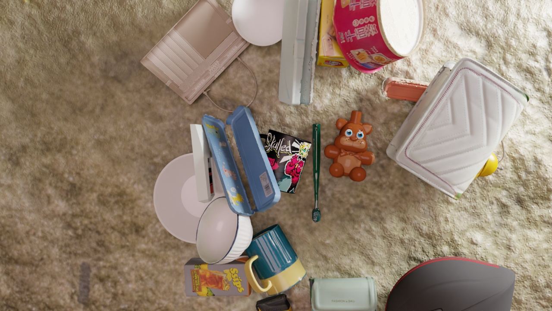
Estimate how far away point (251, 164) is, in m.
0.661
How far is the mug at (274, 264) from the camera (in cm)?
72.8
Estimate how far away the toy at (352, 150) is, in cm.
72.8
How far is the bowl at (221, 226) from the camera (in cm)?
70.7
